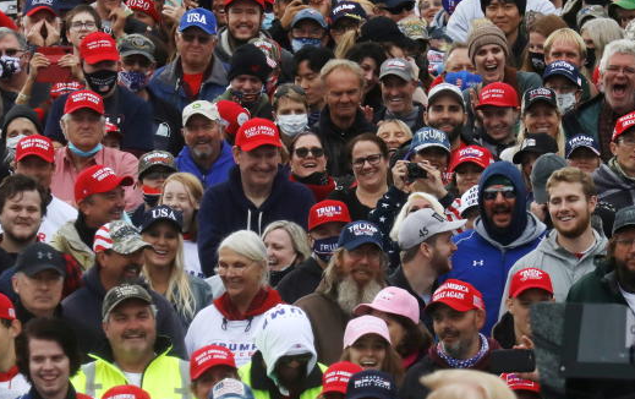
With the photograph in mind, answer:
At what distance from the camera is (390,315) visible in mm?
26789

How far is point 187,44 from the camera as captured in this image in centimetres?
3434

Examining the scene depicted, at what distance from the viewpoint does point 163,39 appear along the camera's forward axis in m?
36.5

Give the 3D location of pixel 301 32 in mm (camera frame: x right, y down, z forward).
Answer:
(-99, -1045, 35776)

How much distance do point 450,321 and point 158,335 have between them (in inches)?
59.4

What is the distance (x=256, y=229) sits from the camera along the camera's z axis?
30100mm

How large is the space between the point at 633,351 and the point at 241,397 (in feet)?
31.3

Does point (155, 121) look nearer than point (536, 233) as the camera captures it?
No

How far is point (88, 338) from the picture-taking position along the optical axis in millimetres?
27349

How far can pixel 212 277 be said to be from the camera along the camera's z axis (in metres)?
29.6

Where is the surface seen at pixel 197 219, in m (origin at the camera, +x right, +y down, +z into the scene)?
(-0.64, 0.11, 30.46)

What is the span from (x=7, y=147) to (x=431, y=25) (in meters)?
5.39

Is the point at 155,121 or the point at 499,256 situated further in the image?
the point at 155,121

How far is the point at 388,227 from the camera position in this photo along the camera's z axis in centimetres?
2975

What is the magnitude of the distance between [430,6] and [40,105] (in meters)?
4.03

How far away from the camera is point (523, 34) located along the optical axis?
116 ft

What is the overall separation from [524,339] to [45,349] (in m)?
2.31

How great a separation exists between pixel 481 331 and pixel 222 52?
26.6 feet

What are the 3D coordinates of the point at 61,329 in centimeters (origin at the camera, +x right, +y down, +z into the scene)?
(-118, 60, 2627)

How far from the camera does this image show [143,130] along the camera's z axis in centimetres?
3340
